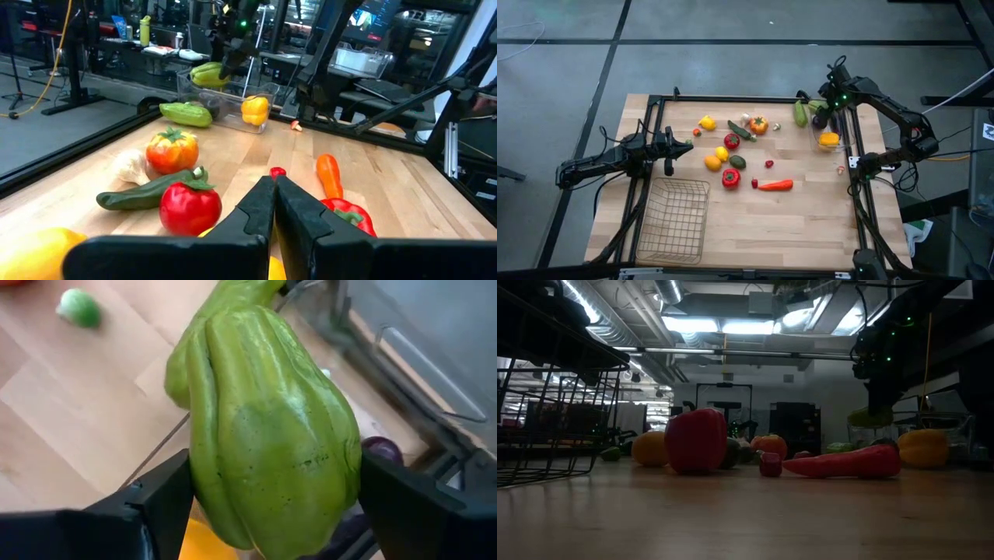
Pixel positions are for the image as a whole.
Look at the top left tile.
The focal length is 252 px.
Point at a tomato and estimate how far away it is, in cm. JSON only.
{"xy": [190, 208], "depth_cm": 27.9}
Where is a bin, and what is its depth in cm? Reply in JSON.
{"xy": [225, 98], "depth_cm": 62.0}
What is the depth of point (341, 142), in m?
0.694
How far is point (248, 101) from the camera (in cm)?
61.5
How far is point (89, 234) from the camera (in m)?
0.282
